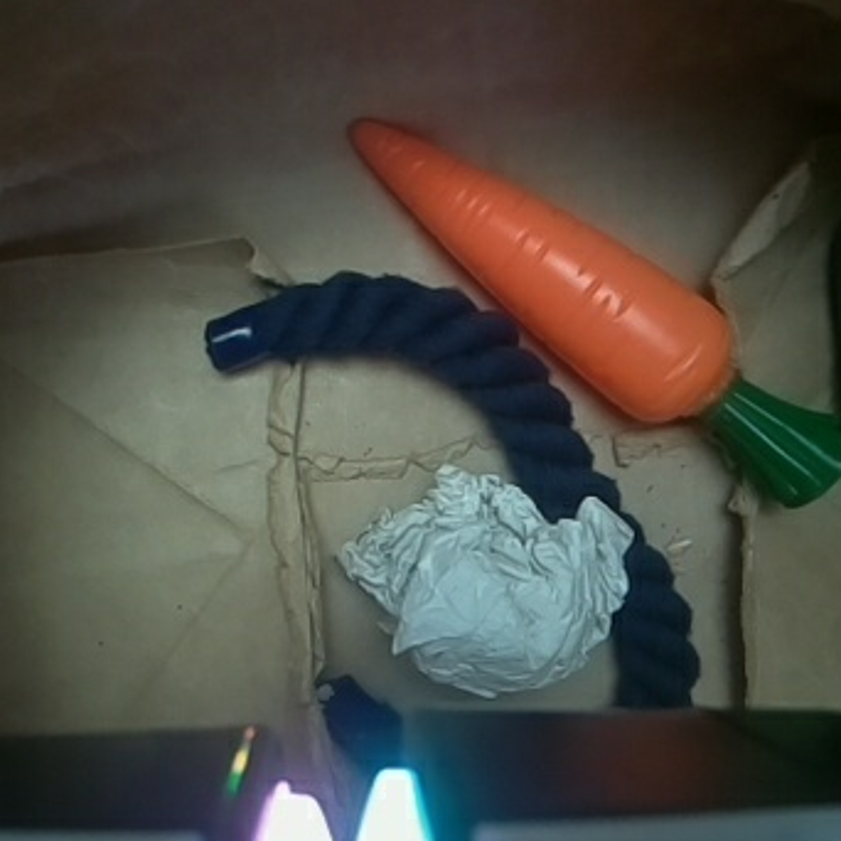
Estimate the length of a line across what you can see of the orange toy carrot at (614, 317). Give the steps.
True span ~ 13.3 cm
Edge pixels: (355, 123), (833, 481)
Apparent span = sqrt((833 - 355)**2 + (481 - 123)**2) = 597 px
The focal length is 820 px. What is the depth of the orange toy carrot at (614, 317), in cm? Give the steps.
Depth = focal length * true span / apparent span = 820 * 13.3 / 597 = 18.3 cm
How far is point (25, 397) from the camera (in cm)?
20.2
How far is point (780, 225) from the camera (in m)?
0.172
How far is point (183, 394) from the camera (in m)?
0.200
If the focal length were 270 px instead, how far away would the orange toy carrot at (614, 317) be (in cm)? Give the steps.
Depth = focal length * true span / apparent span = 270 * 13.3 / 597 = 6.0 cm
